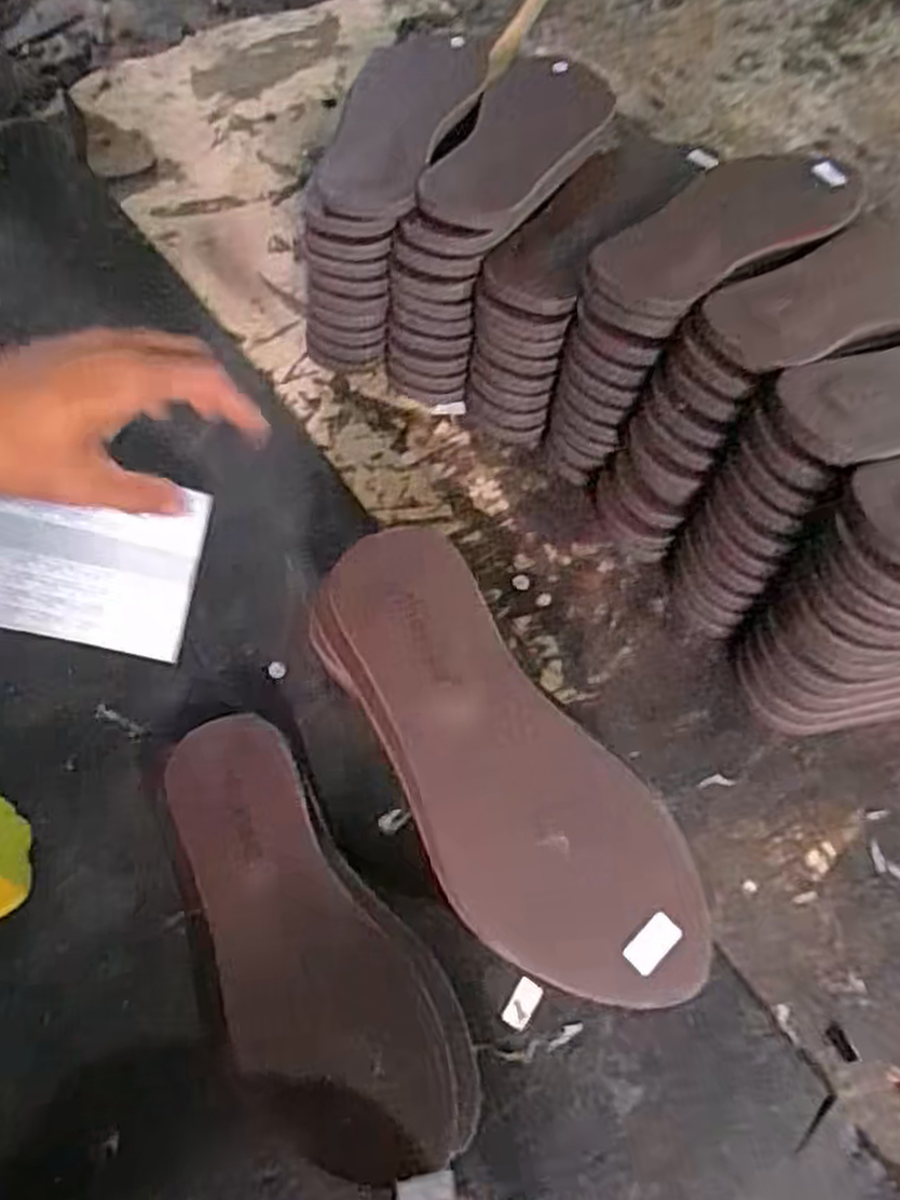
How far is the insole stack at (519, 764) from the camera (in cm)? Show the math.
Endpoints: (334, 564), (689, 1001)
Physical size ≈ 26.2 cm
Size in the image = sqrt((689 - 334)^2 + (1001 - 564)^2) = 563 px
Focal length ≈ 840 px
Depth = focal length * physical size / size in the image = 840 * 26.2 / 563 = 39.1 cm
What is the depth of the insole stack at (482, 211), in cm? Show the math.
Endpoints: (568, 57), (394, 388)
Physical size ≈ 29.6 cm
Size in the image = sqrt((568 - 394)^2 + (388 - 57)^2) = 374 px
Depth = focal length * physical size / size in the image = 840 * 29.6 / 374 = 66.5 cm
